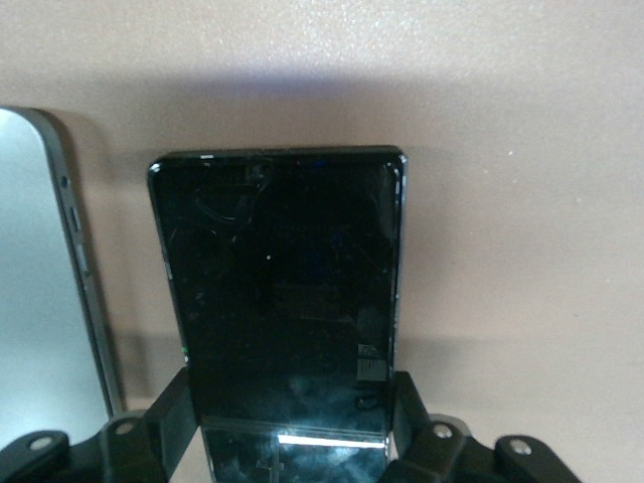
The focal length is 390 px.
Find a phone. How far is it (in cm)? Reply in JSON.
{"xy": [280, 238], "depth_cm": 11.1}
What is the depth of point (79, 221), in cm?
12.7
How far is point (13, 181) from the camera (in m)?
0.115
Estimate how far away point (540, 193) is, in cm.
12.4
